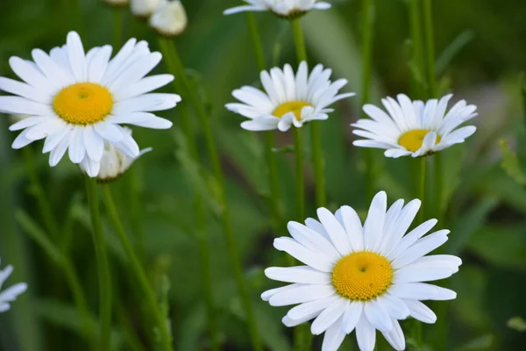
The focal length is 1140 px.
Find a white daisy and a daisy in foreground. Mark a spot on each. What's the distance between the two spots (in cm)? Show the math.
White daisy: at (415, 125), depth ≈ 38.2 cm
Daisy in foreground: at (287, 98), depth ≈ 40.2 cm
Gap across the image ≈ 4.3 cm
Depth gap = 40.2 - 38.2 = 2.0 cm
Distance = √(gap across the image² + depth gap²) = √(4.3² + 2.0²) = 4.7 cm
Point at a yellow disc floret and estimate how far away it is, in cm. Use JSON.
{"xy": [362, 275], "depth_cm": 33.6}
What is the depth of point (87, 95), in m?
0.37
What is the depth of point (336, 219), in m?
0.35
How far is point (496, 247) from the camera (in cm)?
53.3
